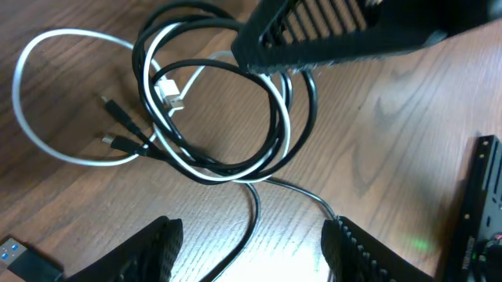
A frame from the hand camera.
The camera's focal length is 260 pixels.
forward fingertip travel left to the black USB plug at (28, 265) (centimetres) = 4.2
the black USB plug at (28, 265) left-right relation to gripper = left
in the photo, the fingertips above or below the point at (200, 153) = below
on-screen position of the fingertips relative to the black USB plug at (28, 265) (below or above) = above
